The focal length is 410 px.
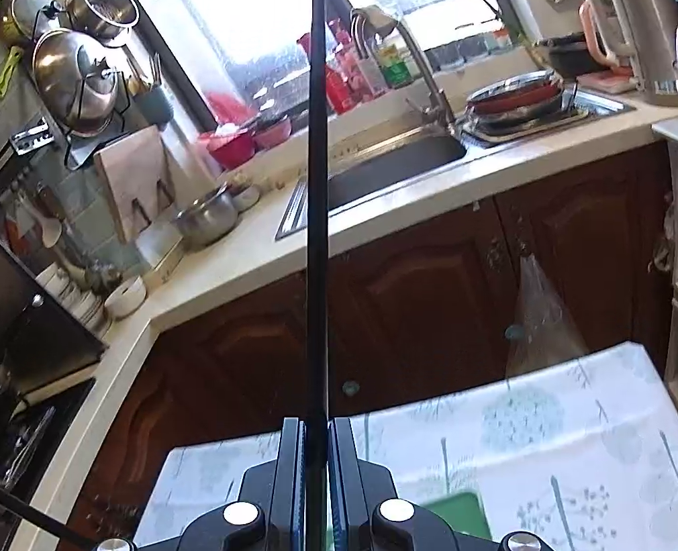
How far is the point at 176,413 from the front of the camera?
77.7cm

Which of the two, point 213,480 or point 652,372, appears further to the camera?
point 213,480

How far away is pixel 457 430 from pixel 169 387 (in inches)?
24.00

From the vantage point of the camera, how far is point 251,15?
43.94 inches

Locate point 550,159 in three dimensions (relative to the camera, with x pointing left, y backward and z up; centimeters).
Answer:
(-36.6, -63.2, 21.1)

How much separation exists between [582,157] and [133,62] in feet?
3.80

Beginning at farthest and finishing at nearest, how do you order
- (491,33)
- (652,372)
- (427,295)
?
(491,33) > (427,295) > (652,372)

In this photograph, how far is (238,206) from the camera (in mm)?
1118

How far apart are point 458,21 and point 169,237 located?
1.06m

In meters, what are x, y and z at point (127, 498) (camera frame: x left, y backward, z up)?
(0.363, -0.565, -0.375)

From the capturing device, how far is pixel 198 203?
44.10 inches

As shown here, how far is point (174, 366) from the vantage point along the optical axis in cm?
82.6

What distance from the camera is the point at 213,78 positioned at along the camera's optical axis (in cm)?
123.4

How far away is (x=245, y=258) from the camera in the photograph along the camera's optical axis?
0.86 m

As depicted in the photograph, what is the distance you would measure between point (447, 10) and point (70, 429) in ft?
4.71

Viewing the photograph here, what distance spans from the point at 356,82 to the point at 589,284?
829mm

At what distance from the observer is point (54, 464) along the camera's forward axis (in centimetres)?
54.7

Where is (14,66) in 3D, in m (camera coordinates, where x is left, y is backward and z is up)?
(0.828, -0.734, 0.600)

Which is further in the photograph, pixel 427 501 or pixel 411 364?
pixel 411 364

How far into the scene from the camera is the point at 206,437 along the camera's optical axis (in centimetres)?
83.0

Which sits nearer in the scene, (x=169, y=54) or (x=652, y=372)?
(x=652, y=372)

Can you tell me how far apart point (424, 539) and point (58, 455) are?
2.516 feet

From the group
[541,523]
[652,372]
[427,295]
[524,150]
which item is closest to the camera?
[541,523]
